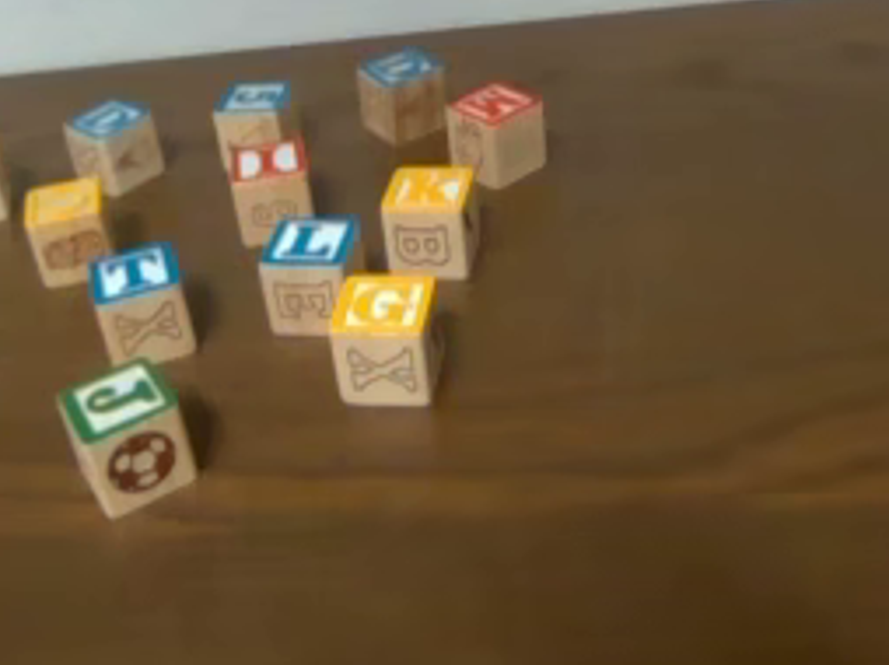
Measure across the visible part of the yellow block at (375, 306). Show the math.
Physical size ≈ 3.0 cm
Endpoints: (337, 306), (432, 306)
Size in the image = 432 − 337 = 95 px
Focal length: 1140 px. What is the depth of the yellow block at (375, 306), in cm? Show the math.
Distance from the camera = focal length × physical size ÷ size in the image = 1140 × 3.0 ÷ 95 = 36.0 cm
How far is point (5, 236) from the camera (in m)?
0.49
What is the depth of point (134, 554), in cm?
32.4
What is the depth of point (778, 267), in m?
0.39
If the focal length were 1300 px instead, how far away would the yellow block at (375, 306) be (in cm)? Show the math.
Distance from the camera = focal length × physical size ÷ size in the image = 1300 × 3.0 ÷ 95 = 41.1 cm
